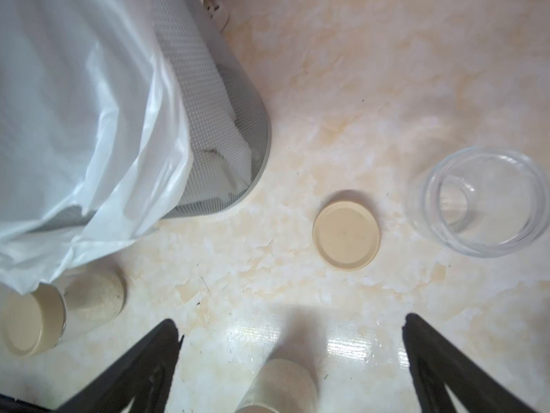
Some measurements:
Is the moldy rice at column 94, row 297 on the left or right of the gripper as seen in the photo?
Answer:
left
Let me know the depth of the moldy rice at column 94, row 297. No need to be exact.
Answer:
345 mm
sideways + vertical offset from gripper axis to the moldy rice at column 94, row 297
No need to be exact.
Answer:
295 mm left, then 189 mm down
